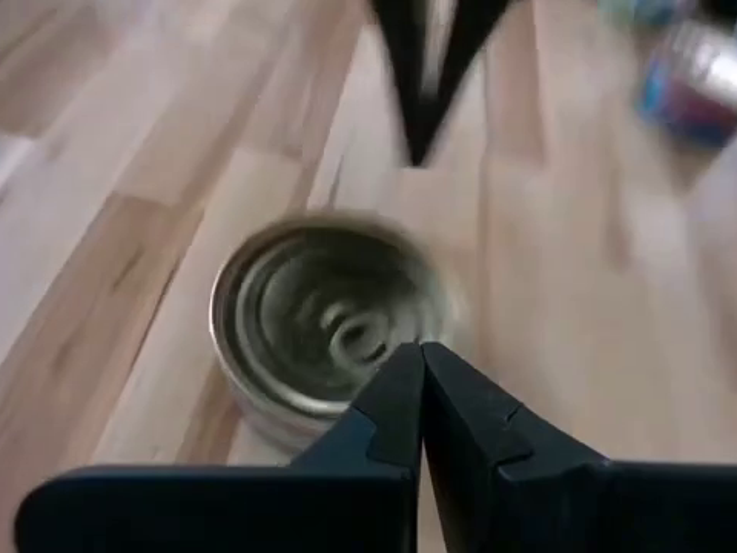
the spot at (539, 394) camera range:
212 mm
farthest of the spot at (360, 186) and the spot at (415, 51):
the spot at (360, 186)
est. distance the spot at (360, 186) to the spot at (415, 51):
100 mm
estimated depth of the spot at (690, 145):
342 mm
estimated depth of the spot at (684, 406):
222 mm
farther one between the spot at (338, 59) and the spot at (687, 473):
the spot at (338, 59)
